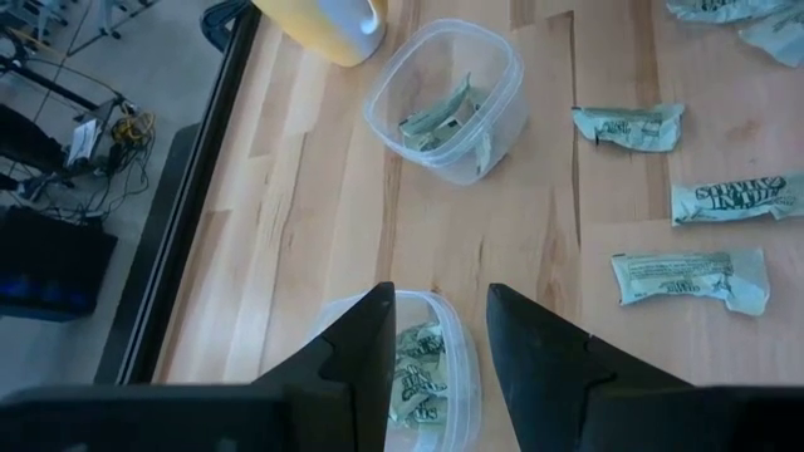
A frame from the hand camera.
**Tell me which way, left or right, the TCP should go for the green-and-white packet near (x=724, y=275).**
The answer is right.

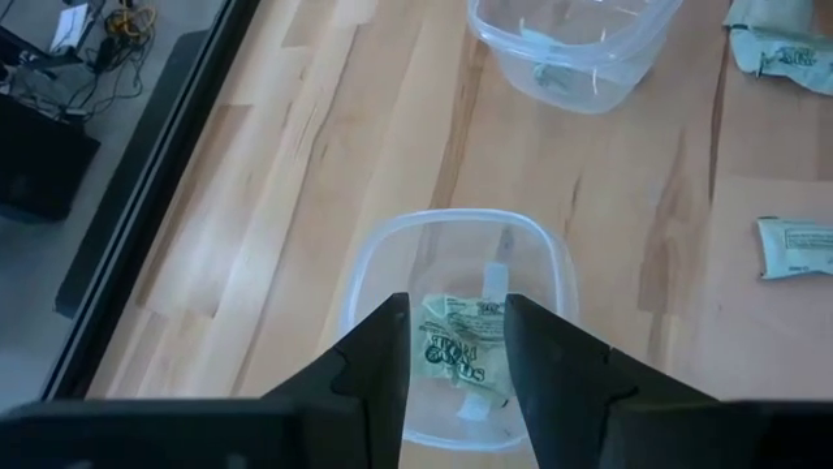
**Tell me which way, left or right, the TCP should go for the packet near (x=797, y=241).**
The answer is right.

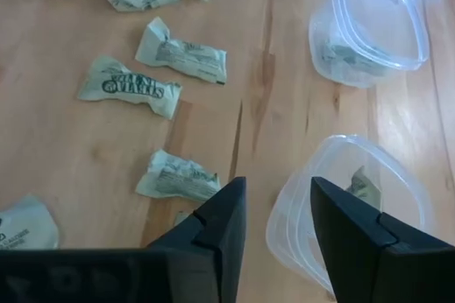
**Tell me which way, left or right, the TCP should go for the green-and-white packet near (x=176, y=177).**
The answer is left.

